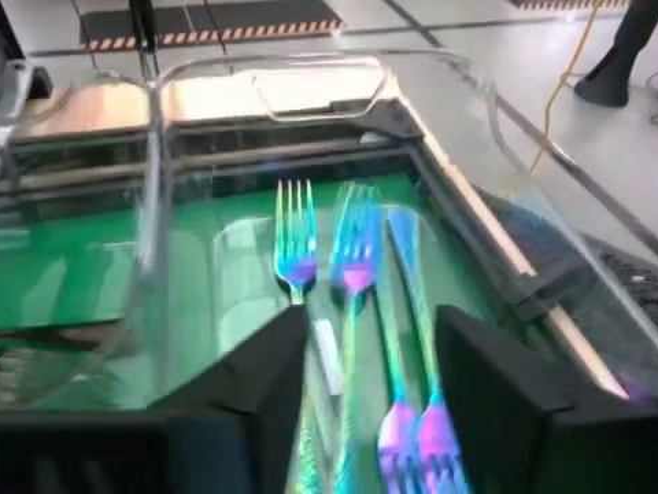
From the wrist cam's point of view, where is the blue-iridescent fork at 436,438 relative to the gripper's aim, horizontally and vertically? [centimeters] Leave out the unit. Count right and down as positive. Answer: [4.0, 9.7]
Along the approach direction, how far is the blue-iridescent fork at 436,438 past the fingertips? [centimeters] Leave out the unit. Answer: 6.5
How deep is the iridescent fork at 296,224 relative to the fingertips, in the gripper's pointing direction? [centimeters] Leave out the unit. Answer: 18.1
Is the iridescent fork at 296,224 to the gripper's left or to its right? Answer: left
